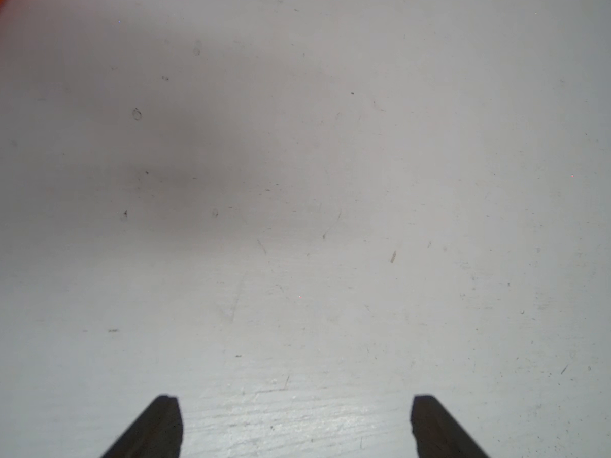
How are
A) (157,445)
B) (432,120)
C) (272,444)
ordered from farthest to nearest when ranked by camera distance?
(432,120)
(272,444)
(157,445)

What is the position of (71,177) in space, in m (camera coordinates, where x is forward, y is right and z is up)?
(0.158, -0.110, 0.023)

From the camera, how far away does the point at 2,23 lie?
148mm

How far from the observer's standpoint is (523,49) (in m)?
0.271

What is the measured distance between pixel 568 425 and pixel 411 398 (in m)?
0.162

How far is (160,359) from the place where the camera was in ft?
0.565

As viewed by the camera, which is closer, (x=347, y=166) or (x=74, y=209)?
(x=74, y=209)

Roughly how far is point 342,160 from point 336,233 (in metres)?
0.043

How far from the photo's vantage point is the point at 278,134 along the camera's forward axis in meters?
0.196

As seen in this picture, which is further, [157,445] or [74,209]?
[74,209]

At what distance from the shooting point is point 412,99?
23.1 cm

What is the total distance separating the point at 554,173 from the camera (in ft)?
0.926

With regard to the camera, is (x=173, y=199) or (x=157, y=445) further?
(x=173, y=199)

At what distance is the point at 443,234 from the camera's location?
0.239m

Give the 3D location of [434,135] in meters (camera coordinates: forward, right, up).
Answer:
(0.237, 0.089, 0.061)

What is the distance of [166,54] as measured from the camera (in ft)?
0.569

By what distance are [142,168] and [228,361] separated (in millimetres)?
104

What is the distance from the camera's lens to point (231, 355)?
0.608ft

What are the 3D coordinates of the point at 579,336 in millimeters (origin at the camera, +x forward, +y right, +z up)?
(292, 230, -84)

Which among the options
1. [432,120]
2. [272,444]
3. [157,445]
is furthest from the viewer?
[432,120]

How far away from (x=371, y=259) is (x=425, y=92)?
11.6 centimetres

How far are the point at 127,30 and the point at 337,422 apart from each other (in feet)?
0.763

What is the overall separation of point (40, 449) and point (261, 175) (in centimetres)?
15.7
